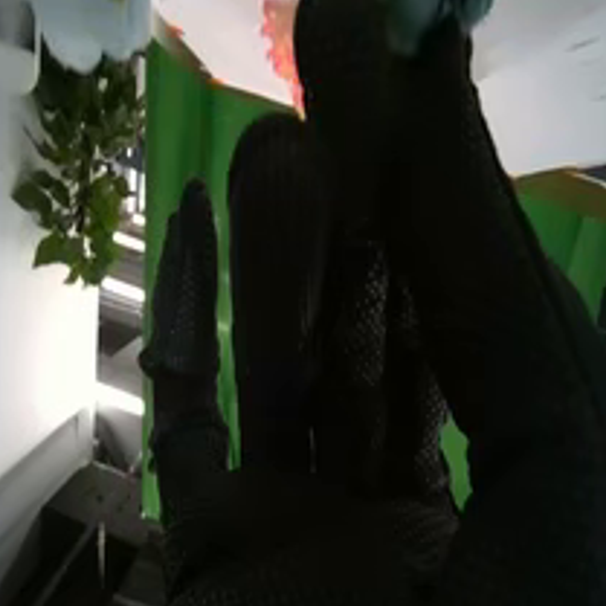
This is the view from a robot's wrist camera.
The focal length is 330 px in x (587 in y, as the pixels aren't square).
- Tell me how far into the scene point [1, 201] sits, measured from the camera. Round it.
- ~219 centimeters
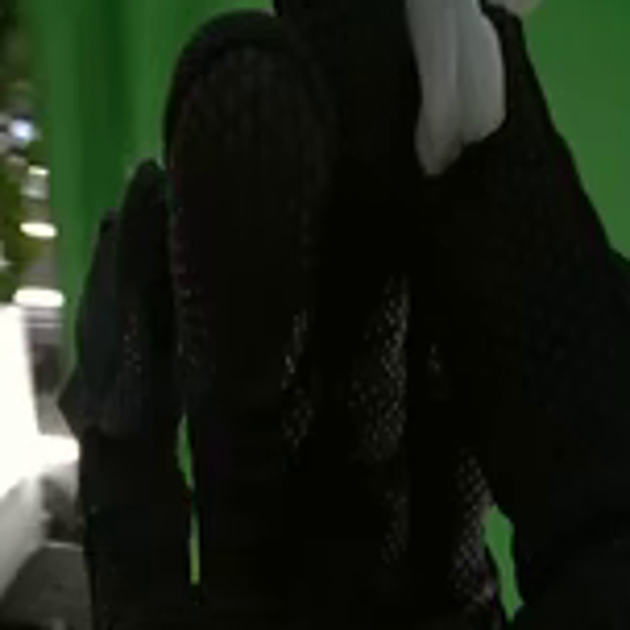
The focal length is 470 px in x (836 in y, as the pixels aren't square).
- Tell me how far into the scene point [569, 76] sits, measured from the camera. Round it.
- ~110 centimeters
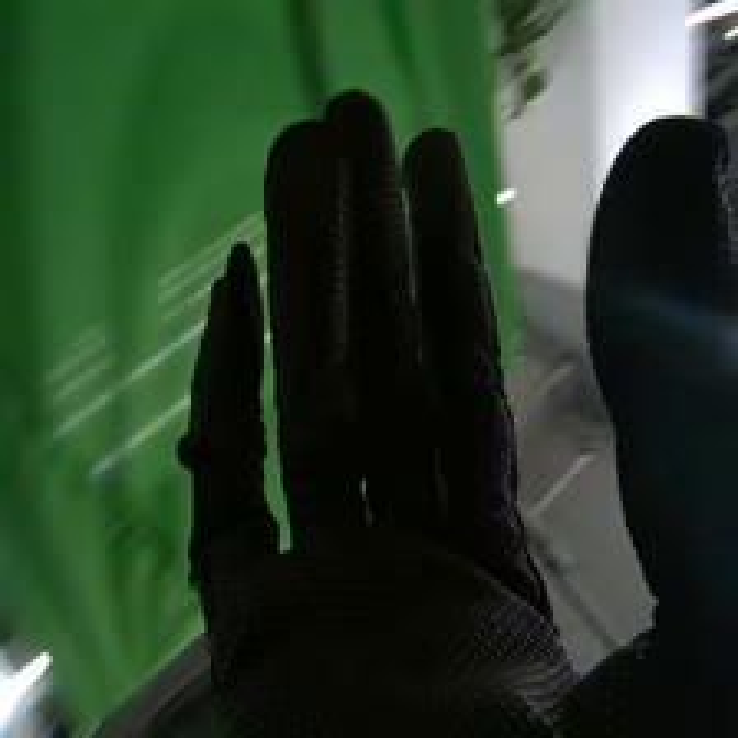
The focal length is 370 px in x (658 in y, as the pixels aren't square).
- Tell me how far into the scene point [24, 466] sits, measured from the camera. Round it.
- ~105 centimeters
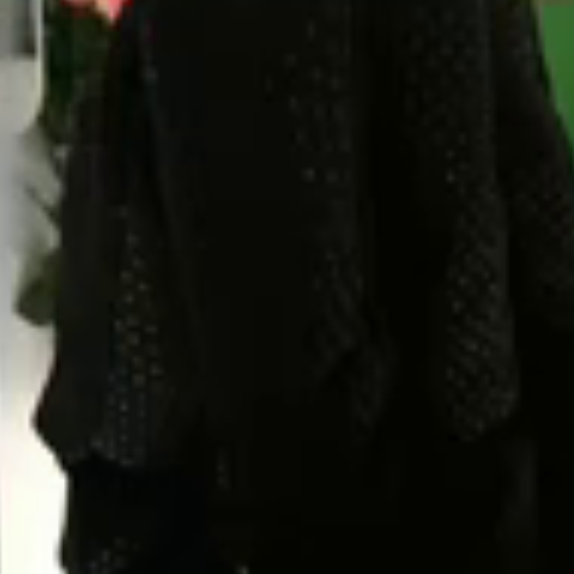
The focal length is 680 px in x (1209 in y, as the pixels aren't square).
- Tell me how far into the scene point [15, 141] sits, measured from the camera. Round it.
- ~290 centimeters
